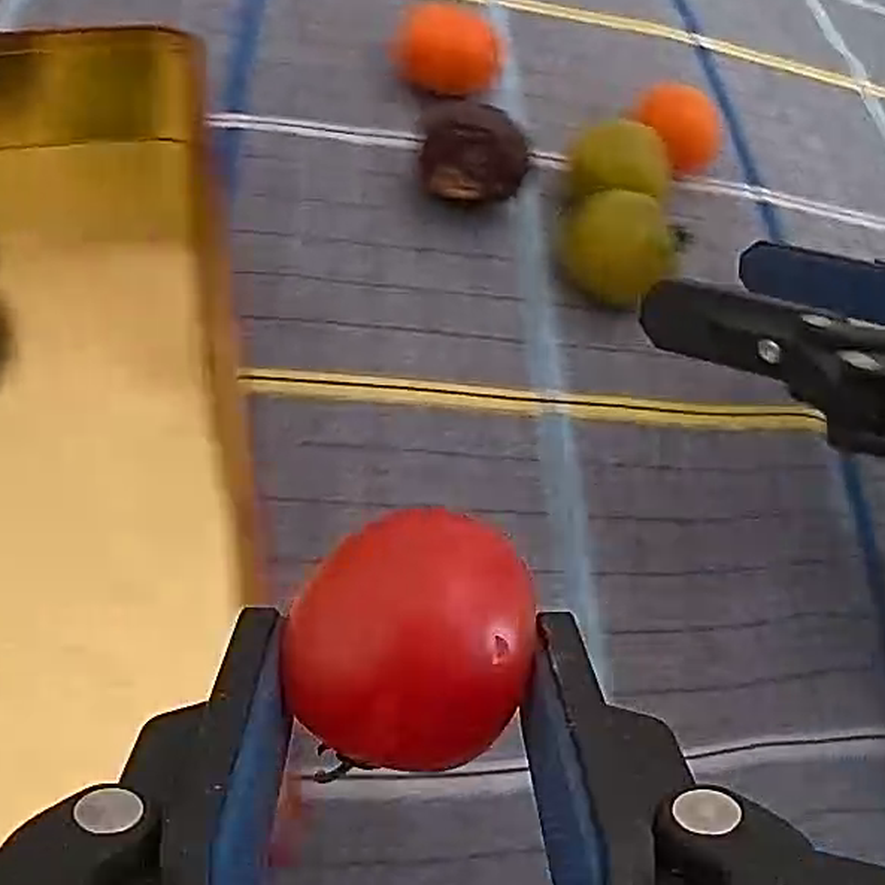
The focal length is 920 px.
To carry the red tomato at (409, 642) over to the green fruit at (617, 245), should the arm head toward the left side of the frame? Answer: no
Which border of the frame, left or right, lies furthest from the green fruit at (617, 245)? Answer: left
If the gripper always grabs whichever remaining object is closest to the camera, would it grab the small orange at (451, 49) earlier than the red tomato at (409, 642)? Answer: no
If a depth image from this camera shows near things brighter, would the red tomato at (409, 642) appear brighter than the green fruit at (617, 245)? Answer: yes
